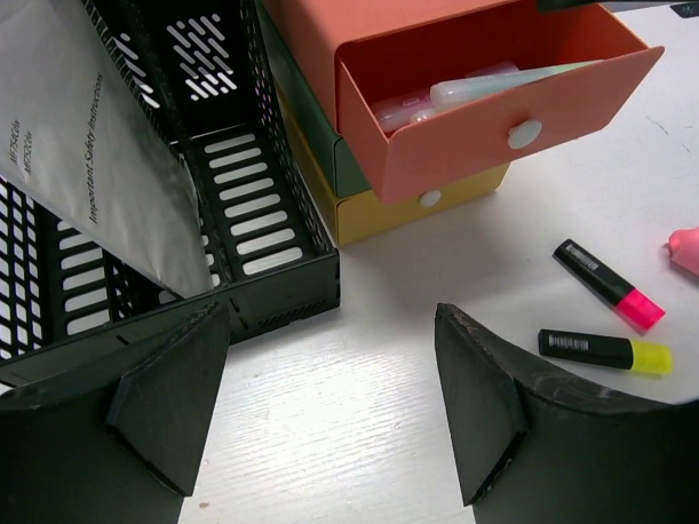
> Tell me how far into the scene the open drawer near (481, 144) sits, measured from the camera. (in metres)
Looks like 0.28m.
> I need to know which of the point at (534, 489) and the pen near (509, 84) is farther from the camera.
That's the pen near (509, 84).
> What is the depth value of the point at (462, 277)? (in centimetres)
Depth: 43cm.
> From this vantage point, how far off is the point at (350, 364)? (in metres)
About 0.39m.
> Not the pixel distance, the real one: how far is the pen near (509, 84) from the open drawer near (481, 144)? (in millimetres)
It comes to 38mm.
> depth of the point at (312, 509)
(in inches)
13in.
